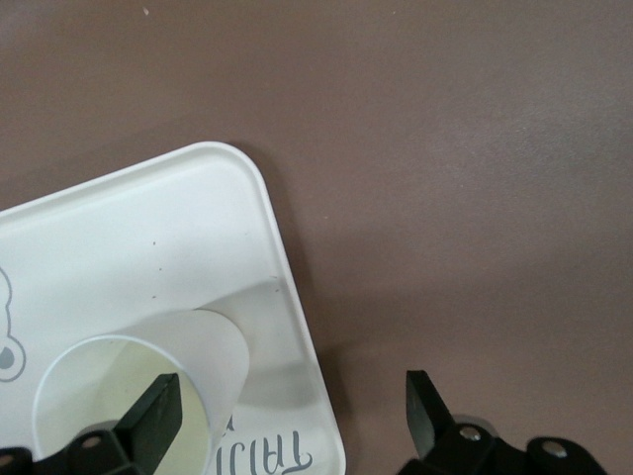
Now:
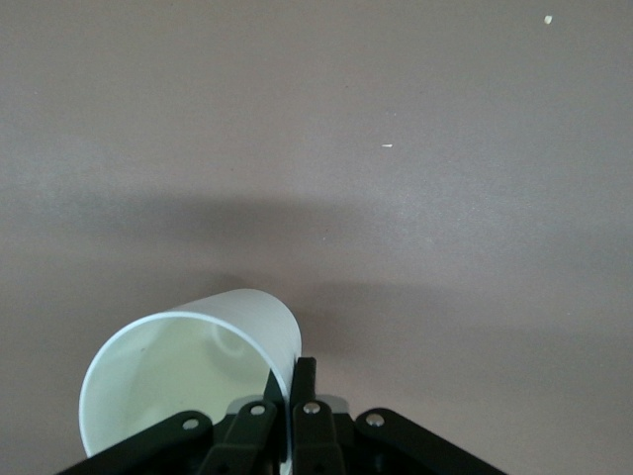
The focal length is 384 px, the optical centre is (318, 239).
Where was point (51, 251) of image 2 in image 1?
[480, 191]
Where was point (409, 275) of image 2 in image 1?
out of view
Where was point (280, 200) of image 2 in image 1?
out of view
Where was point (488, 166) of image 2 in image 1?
out of view
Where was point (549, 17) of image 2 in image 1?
out of view
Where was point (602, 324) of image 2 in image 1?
out of view
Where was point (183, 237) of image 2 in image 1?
out of view
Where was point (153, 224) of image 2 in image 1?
[604, 104]
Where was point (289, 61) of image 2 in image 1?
out of view
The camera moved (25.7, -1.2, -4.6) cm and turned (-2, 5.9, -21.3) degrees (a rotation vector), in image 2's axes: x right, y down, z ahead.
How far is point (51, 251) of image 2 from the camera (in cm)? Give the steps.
Match in image 1: (480, 191)
Lens distortion: small
Without the rotation = (480, 191) rotated by (2, -5.9, 21.3) degrees = (445, 233)
Shift in x = 445 - 51 = 394 px
Pixels from centre = 445 - 318 = 127 px
Depth = (focal length * move right - pixels from centre * move ahead) / shift = (384 * 25.7 - 127 * (-4.6)) / 394 = (9868.8 - (-584.2)) / 394 = 10453 / 394 = 26.5 cm
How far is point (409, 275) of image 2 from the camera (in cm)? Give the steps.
Match in image 1: out of view, so can't triangulate
Depth by eye: about 25.3 cm
